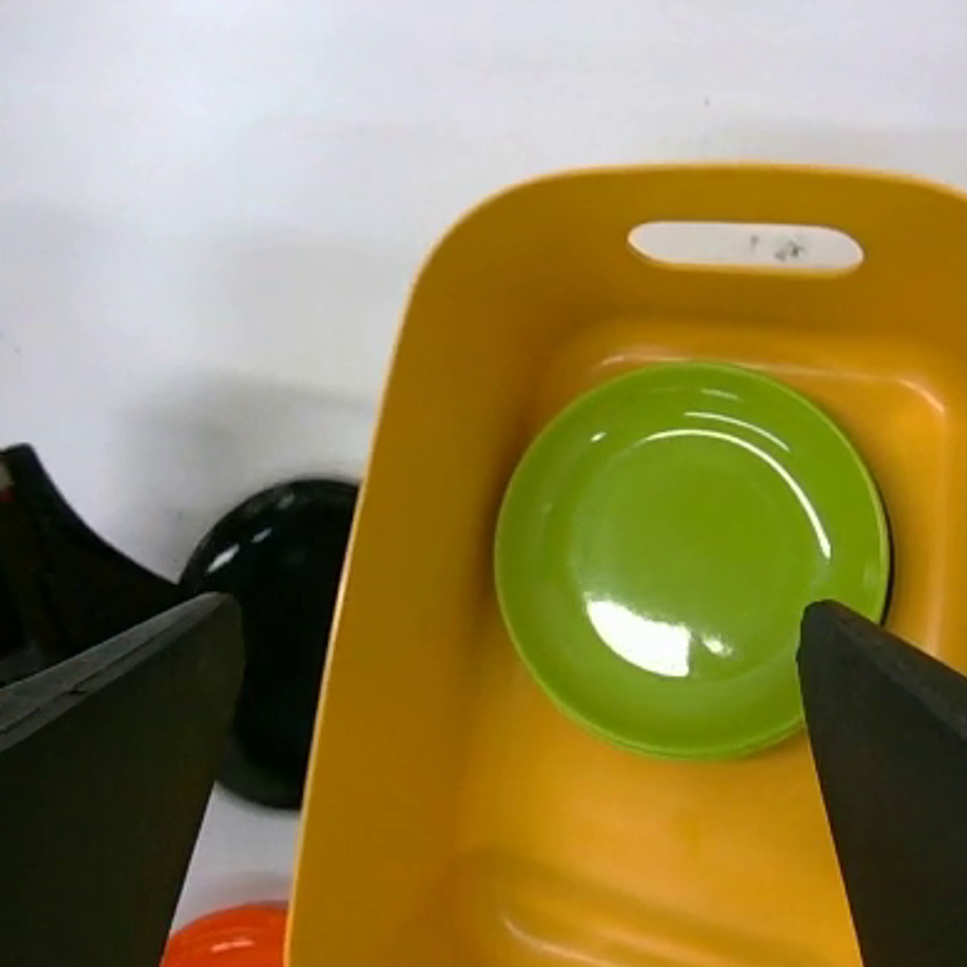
If the lime green plate at column 689, row 503 were pushed to the left in the image, would it end up nearer the photo's centre? yes
In the picture, is moving to the lime green plate at column 689, row 503 from the centre a move away from or towards the left edge? away from
